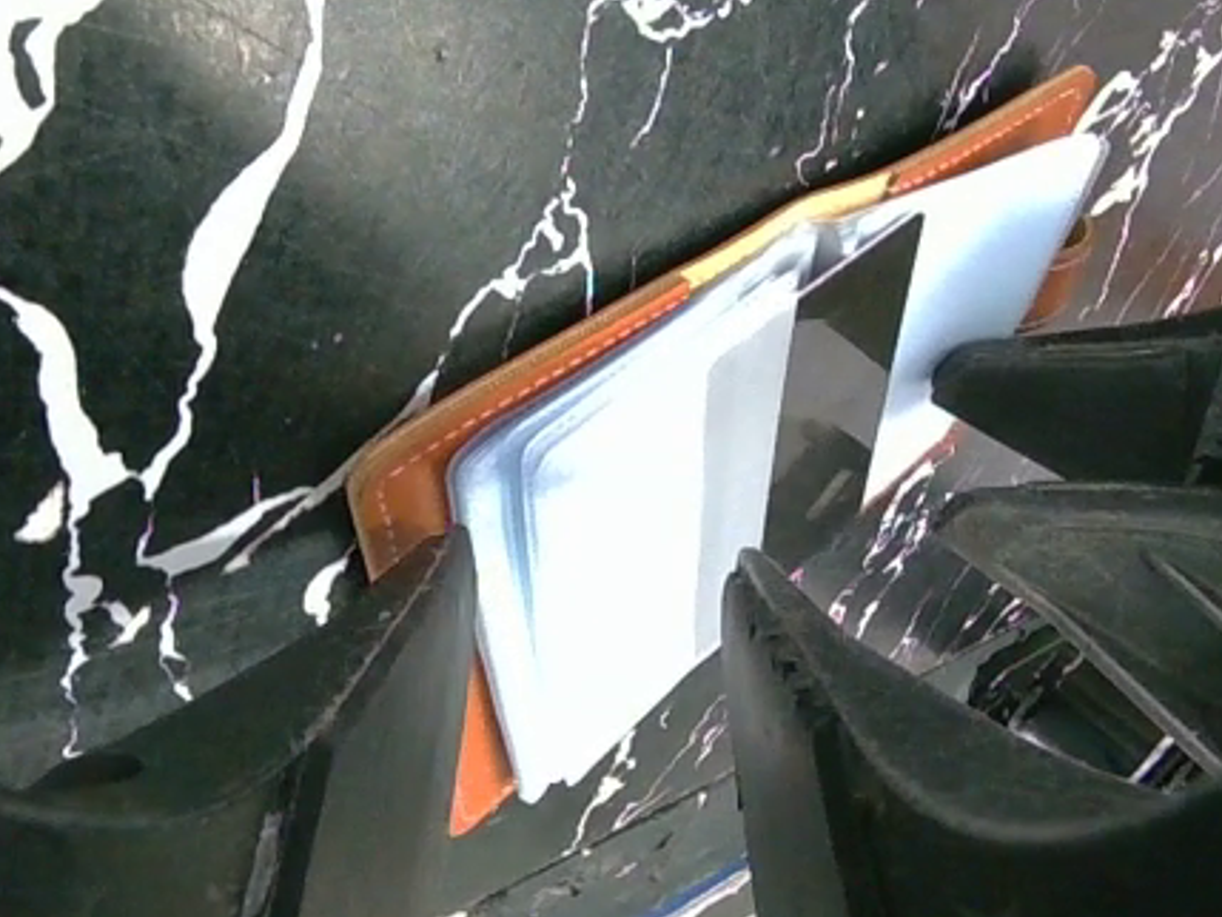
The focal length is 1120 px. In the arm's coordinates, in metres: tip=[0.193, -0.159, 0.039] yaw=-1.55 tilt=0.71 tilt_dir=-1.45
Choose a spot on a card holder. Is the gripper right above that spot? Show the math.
Card holder: pixel (403, 477)
Where the gripper would land: (539, 505)
Gap right in the image ≈ -0.015 m
Gap up in the image ≈ 0.008 m
Image right, in the arm's axes = (cos(yaw), sin(yaw)) = (cos(-1.55), sin(-1.55)) = (0.021, -1.000)
Image up, in the arm's axes = (-sin(yaw), cos(yaw)) = (1.000, 0.021)
Move = gap right × image right + gap up × image up = -0.015 × (0.021, -1.000) + 0.008 × (1.000, 0.021) = (0.008, 0.015) m
New position = tip + move = (0.193, -0.159) + (0.008, 0.015) = (0.201, -0.144) m
Distance to move = √(0.008² + 0.015²) = 0.017 m
Lined up (within 0.02 m)? 0.017 < 0.02, so yes
